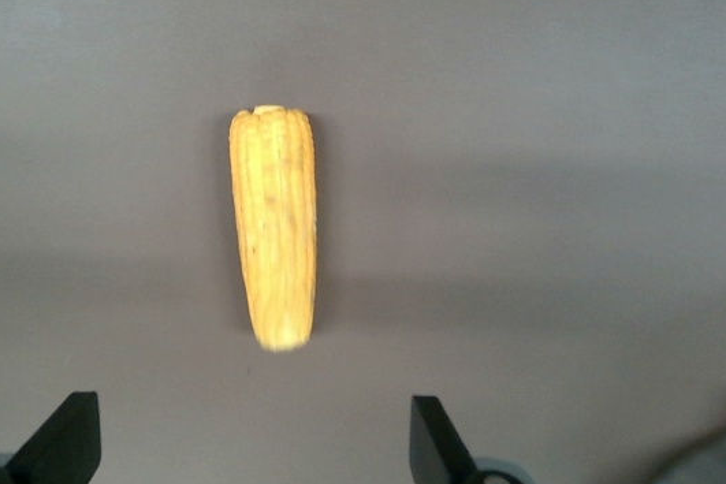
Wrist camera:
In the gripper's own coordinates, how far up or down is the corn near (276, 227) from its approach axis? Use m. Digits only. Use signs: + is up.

0.034

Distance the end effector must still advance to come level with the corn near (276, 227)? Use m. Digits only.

0.158

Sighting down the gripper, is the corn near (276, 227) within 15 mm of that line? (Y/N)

N

